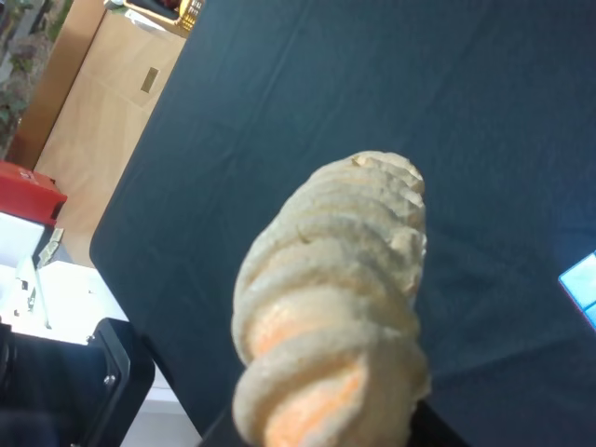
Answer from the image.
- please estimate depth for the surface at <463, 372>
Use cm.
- Around 32.2 cm.
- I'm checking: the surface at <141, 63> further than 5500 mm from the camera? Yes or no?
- no
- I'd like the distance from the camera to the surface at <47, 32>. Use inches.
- 178.2 in or so.
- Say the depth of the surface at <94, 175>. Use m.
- About 3.967 m from the camera.
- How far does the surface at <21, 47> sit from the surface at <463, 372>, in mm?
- My estimate is 4990 mm.
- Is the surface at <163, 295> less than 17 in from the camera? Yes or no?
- no
